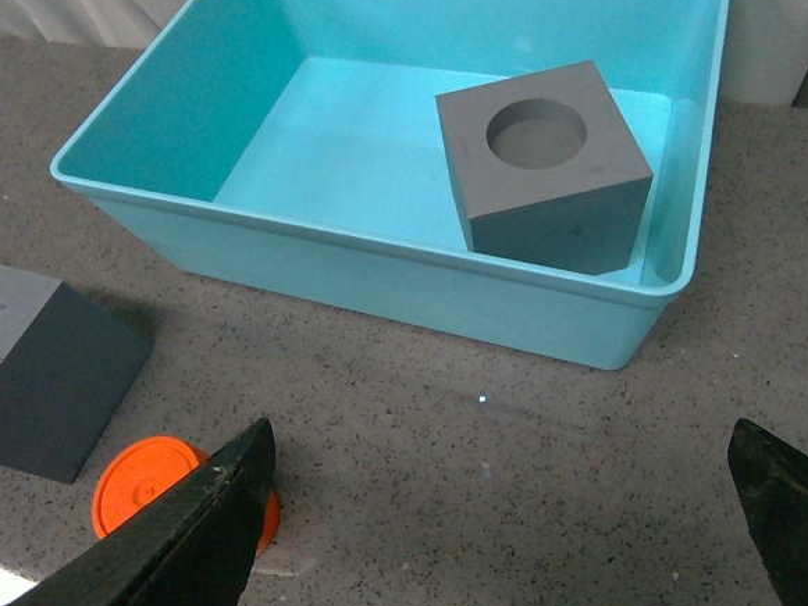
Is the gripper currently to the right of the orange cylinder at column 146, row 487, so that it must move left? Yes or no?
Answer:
Yes.
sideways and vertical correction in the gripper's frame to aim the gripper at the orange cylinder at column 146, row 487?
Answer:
Move the gripper 5.0 in left and 4.0 in down.
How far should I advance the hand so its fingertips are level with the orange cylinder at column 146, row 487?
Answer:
That'd be 3.1 in.
